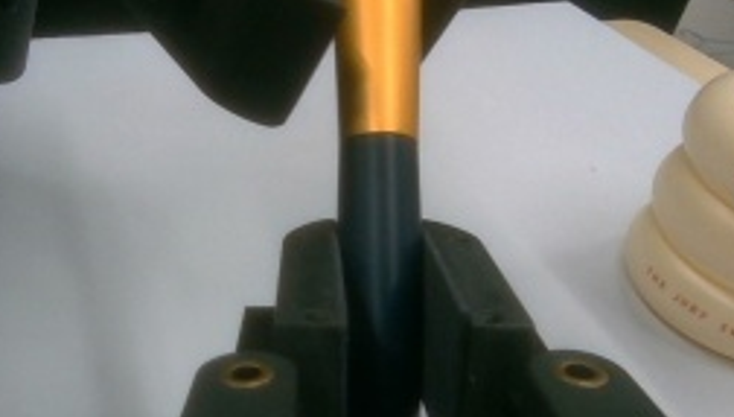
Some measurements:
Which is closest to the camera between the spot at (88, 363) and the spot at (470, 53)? the spot at (88, 363)
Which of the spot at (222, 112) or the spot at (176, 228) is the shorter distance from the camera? the spot at (176, 228)
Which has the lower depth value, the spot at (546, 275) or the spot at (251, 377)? the spot at (251, 377)
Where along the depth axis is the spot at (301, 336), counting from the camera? 72 mm
